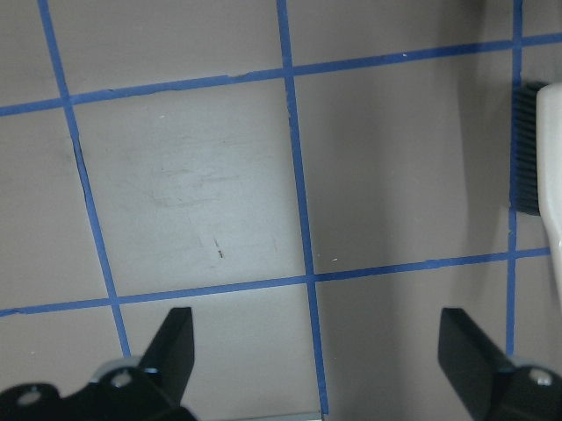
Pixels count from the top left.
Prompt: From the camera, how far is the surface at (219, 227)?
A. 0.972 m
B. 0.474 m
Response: B

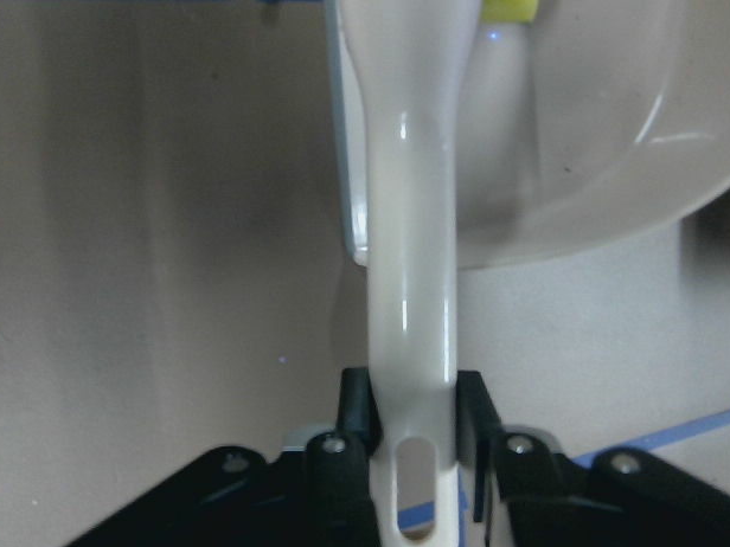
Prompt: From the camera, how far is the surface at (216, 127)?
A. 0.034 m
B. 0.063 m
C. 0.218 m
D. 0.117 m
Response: C

